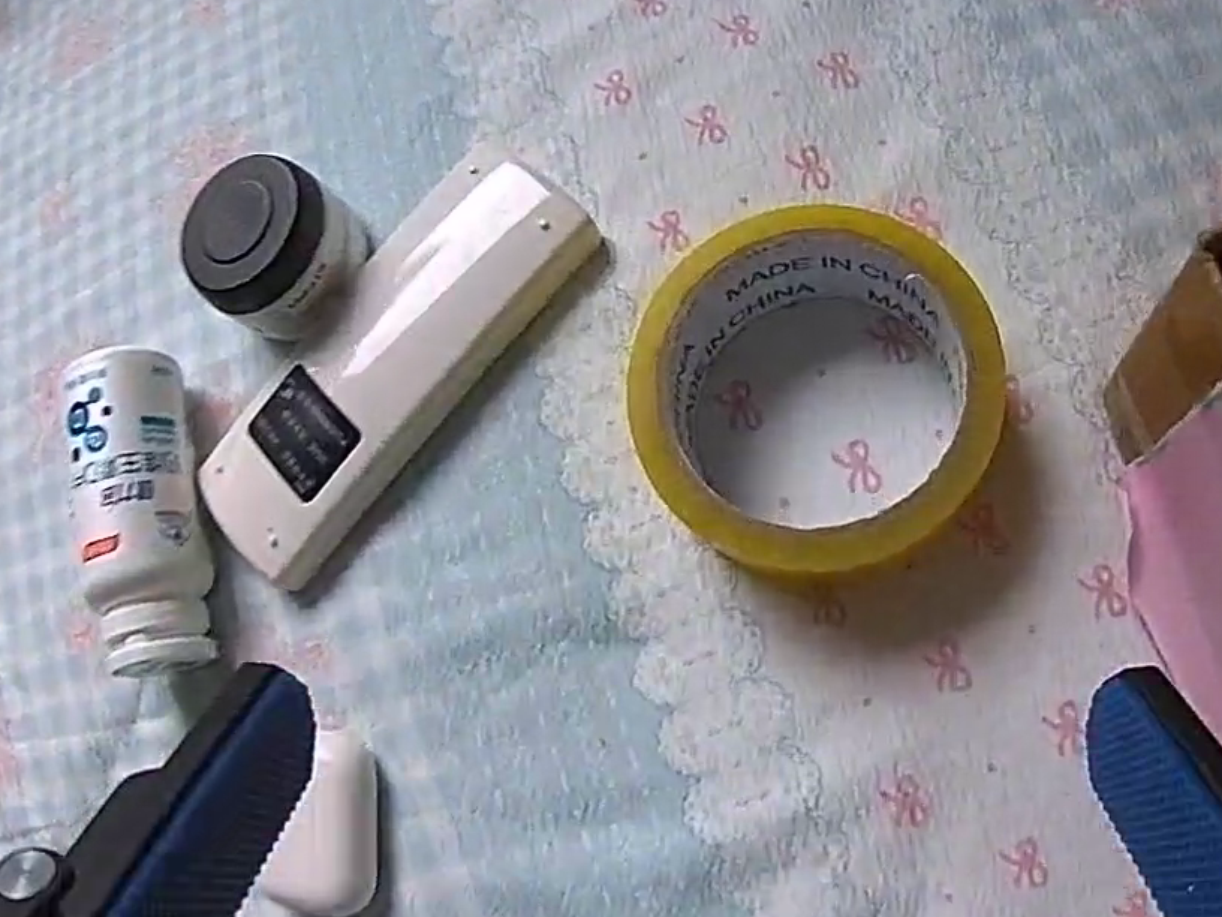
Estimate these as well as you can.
Does a tool sliding straight from the remote at 496,238 to the yellow tape roll at 821,367 move toward the image's right edge?
yes

Which way should I push the remote at 496,238 to get it closer to the yellow tape roll at 821,367: right or left, from the camera's view?
right

If the gripper ignored the item closer to the image's bottom edge, which of the bottle at 147,564 or the remote at 496,238 would it pick?
the remote

In a y-up frame laid over the photo, is the y component of the offset vector from the bottle at 147,564 toward the yellow tape roll at 821,367 negative or positive?
positive

